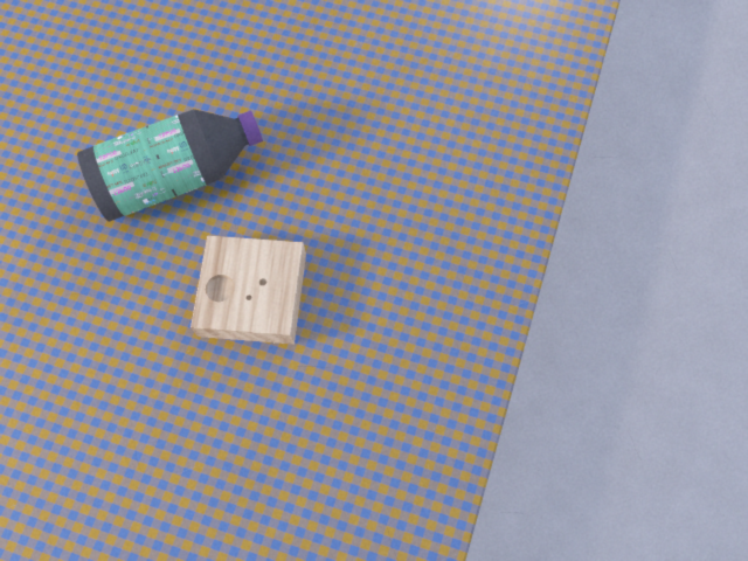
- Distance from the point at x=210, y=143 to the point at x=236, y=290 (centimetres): 13.2 centimeters
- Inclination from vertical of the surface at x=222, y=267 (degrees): 90°
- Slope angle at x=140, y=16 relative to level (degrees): 0°
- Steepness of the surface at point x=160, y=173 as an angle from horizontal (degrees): 49°
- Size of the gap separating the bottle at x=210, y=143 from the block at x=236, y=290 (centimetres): 5.0 centimeters
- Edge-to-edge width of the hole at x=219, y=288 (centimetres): 2.5 centimeters
